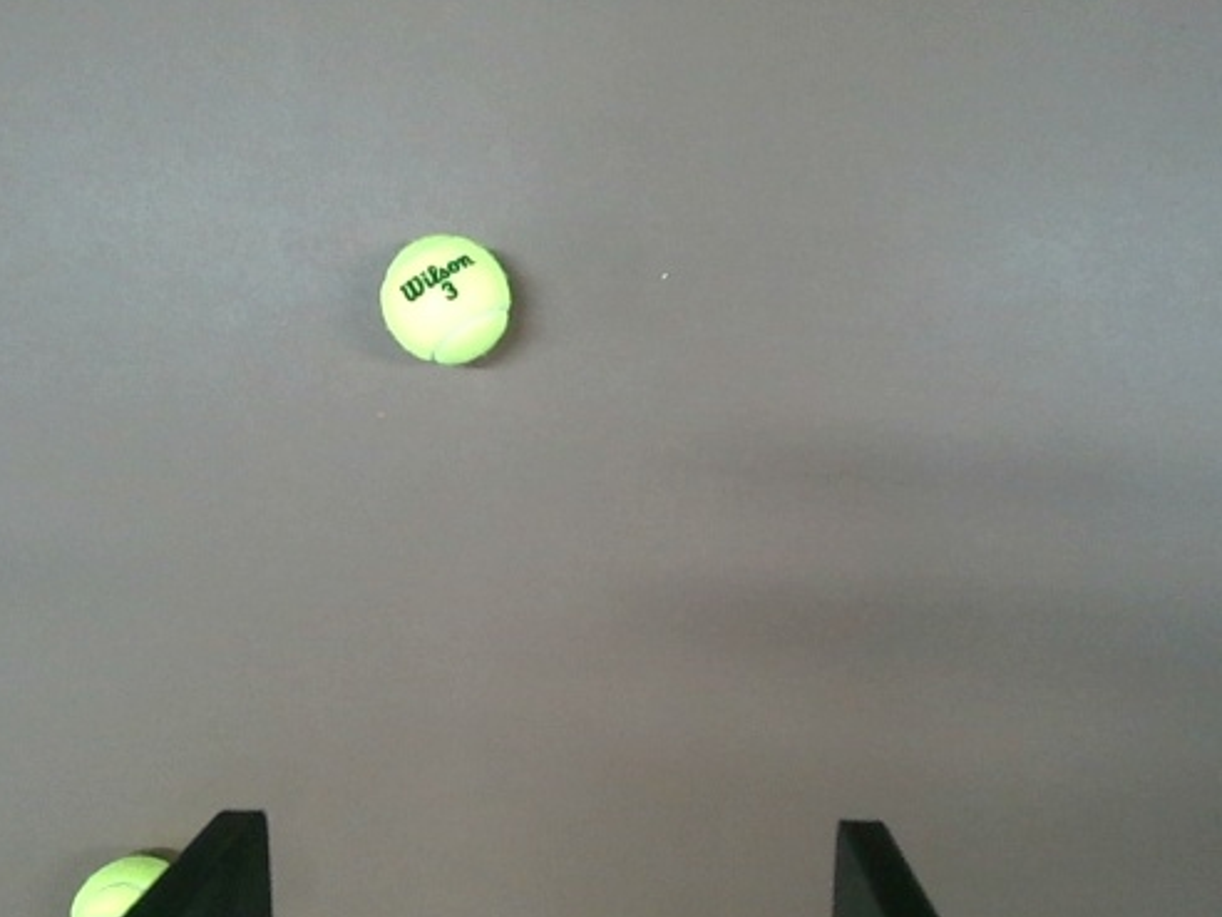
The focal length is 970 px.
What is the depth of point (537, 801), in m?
0.614
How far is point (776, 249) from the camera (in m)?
0.556
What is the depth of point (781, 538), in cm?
58.7
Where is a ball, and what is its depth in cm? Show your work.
Pixel: (443, 294)
Edge pixels: (399, 253), (492, 346)
Size in pixels = sqrt((492 - 399)^2 + (346 - 253)^2) = 132 px
True size ≈ 6.7 cm
Distance = focal length * true size / size in pixels = 970 * 6.7 / 132 = 49.2 cm
